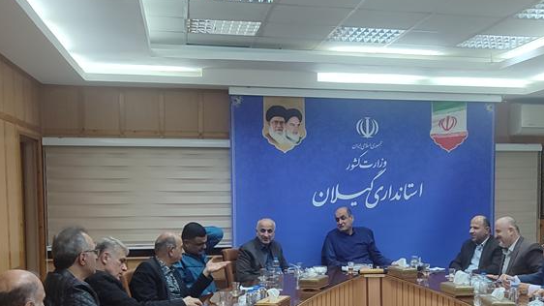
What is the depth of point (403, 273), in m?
6.604
